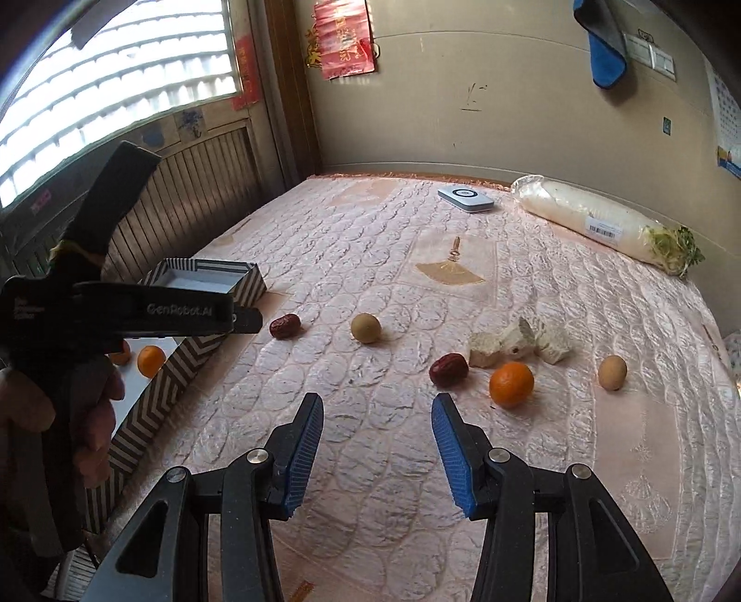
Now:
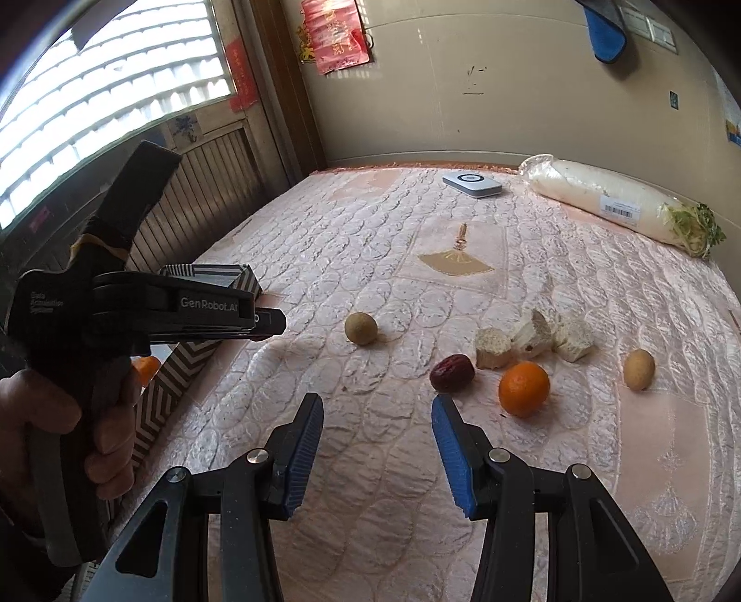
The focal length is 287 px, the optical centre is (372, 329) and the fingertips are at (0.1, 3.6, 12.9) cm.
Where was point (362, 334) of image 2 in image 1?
[367, 332]
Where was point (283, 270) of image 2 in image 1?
[286, 270]
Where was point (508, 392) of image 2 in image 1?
[498, 387]
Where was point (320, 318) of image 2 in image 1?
[325, 317]
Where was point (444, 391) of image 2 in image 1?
[442, 387]
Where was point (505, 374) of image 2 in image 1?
[495, 372]
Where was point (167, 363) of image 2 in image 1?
[176, 353]
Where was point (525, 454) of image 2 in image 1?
[512, 440]
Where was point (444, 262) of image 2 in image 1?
[439, 271]
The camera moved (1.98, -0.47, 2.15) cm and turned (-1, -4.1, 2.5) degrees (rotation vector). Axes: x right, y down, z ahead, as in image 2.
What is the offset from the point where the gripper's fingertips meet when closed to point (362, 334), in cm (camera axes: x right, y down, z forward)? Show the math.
Same point in image 1: (367, 332)
Lens distortion: small
With the camera's turn undone = (367, 332) rotated by (1, 4.1, -2.5) degrees = (388, 327)
Disparity in x = 388 − 362 = 26 px
Pixels from centre = 388 − 372 = 16 px
Depth = (focal length × move right − pixels from centre × move ahead) ÷ disparity = (287 × 1.98 − 16 × 2.15) ÷ 26 = (568.26 − 34.4) ÷ 26 = 533.86 ÷ 26 = 20.5 cm
Right of the camera = (x − centre x) × depth ÷ focal length = (362 − 372) × 20.5 ÷ 287 = -0.7 cm
Down from the camera = (y − centre y) × depth ÷ focal length = (334 − 329) × 20.5 ÷ 287 = 0.4 cm
Offset = (right, down, depth) − fingertips = (-0.7, 0.4, 20.5) − (0.1, 3.6, 12.9) = (-0.8, -3.2, 7.6) cm
Would closing now pinch that exact spot? no
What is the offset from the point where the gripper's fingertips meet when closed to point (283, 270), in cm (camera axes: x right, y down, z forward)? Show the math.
Same point in image 1: (286, 270)
Lens distortion: small
With the camera's turn undone = (286, 270) rotated by (1, 4.1, -2.5) degrees = (305, 269)
Disparity in x = 305 − 283 = 22 px
Pixels from centre = 305 − 372 = -67 px
Depth = (focal length × move right − pixels from centre × move ahead) ÷ disparity = (287 × 1.98 − (-67) × 2.15) ÷ 22 = (568.26 − (-144.05)) ÷ 22 = 712.31 ÷ 22 = 32.4 cm
Right of the camera ≈ -10.5 cm
Down from the camera ≈ -7.1 cm
Offset = (right, down, depth) − fingertips = (-10.5, -7.1, 32.4) − (0.1, 3.6, 12.9) = (-10.6, -10.7, 19.5) cm
Would closing now pinch that exact spot? no
